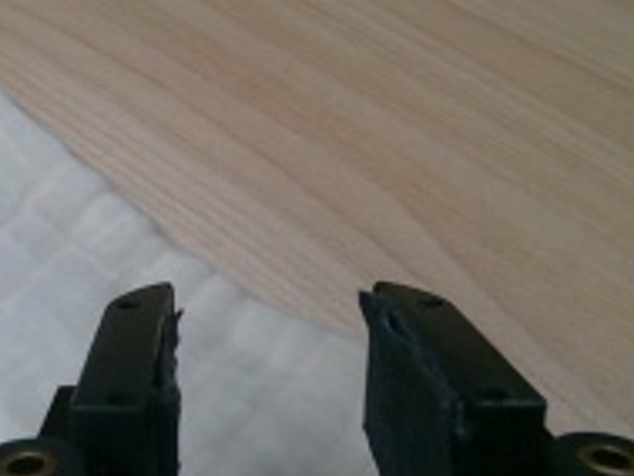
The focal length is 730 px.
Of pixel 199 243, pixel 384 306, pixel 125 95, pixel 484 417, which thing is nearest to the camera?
pixel 484 417

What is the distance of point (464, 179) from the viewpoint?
0.179m

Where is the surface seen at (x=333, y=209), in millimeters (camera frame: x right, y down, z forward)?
(3, -6, 170)

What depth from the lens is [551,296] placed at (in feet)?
0.534

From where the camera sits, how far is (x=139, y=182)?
169mm

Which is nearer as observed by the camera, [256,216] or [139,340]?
[139,340]

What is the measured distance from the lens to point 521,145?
0.186m

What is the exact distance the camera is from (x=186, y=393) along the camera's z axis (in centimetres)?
14.1

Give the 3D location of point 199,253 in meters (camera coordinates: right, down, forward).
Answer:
(-0.026, 0.003, 0.160)

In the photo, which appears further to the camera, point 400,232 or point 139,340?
point 400,232

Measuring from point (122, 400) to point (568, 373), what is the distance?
0.110 m

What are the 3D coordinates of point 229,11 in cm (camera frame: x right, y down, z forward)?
(-2.5, -6.3, 20.5)

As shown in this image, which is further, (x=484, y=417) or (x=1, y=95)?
(x=1, y=95)

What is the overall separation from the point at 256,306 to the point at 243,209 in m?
0.026

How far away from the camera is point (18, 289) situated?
0.492 feet

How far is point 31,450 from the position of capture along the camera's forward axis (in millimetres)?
65

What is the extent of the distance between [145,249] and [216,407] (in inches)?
1.59

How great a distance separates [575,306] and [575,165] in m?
0.039

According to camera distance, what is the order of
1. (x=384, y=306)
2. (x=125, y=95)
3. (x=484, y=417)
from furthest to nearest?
1. (x=125, y=95)
2. (x=384, y=306)
3. (x=484, y=417)

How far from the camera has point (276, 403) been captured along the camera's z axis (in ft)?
0.465

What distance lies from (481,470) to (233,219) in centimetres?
10.5

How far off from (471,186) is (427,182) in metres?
0.010

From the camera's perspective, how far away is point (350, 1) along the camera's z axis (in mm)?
211
